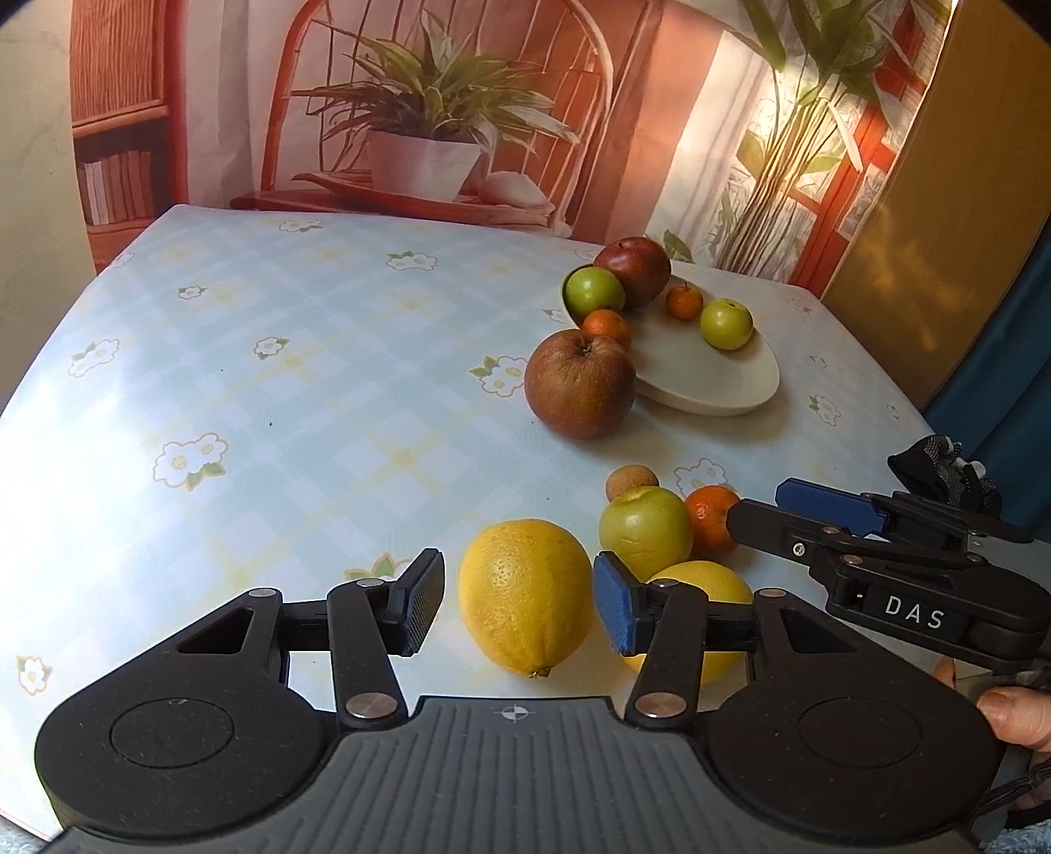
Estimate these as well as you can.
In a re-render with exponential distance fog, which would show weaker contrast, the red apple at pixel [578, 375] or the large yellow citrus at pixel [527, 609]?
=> the red apple
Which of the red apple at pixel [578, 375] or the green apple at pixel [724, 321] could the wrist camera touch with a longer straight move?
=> the green apple
